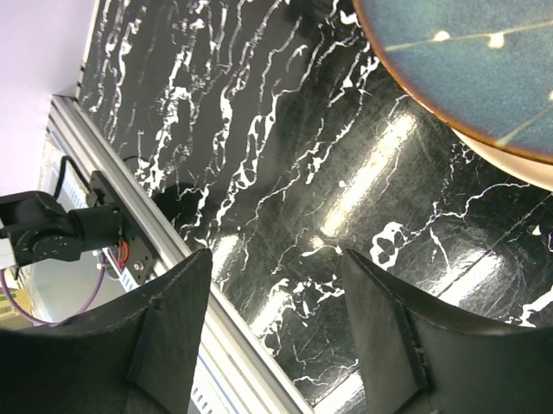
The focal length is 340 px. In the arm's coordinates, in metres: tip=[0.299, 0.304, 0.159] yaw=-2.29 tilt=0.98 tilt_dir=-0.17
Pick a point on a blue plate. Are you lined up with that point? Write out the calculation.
Blue plate: at (473, 59)
Where the gripper would land if lowered straight down: (391, 222)
Gap right in the picture ≈ 0.069 m
Gap up in the picture ≈ 0.079 m
Picture right, in the arm's axes = (cos(yaw), sin(yaw)) = (cos(-2.29), sin(-2.29)) = (-0.659, -0.752)
Picture up, in the arm's axes = (-sin(yaw), cos(yaw)) = (0.752, -0.659)
Move = gap right * picture right + gap up * picture up = 0.069 * (-0.659, -0.752) + 0.079 * (0.752, -0.659) = (0.014, -0.104) m
Target = tip + move = (0.299, 0.304) + (0.014, -0.104) = (0.313, 0.200) m
Length of the move = sqrt(0.014^2 + (-0.104)^2) = 0.105 m
Lined up (within 0.02 m)? 0.105 >= 0.02, so no
